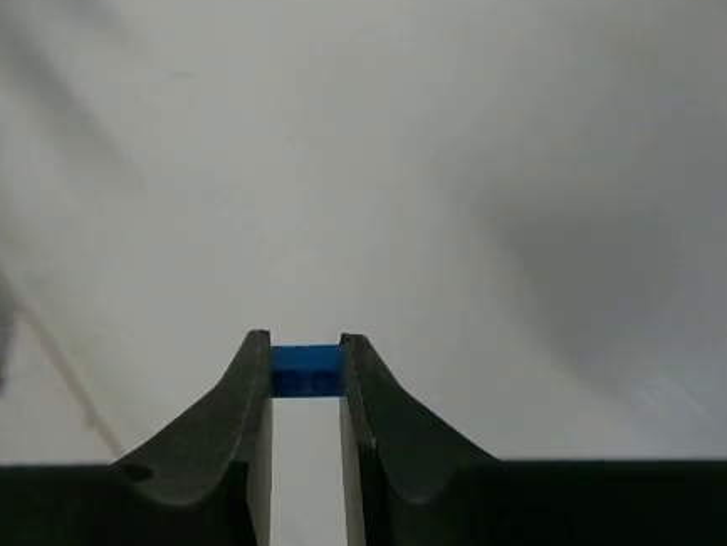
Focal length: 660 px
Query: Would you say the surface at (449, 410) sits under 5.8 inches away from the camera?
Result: no
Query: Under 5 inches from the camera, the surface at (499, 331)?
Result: no
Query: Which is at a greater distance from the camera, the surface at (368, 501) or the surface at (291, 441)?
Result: the surface at (291, 441)
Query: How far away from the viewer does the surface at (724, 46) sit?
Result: 8.0 inches
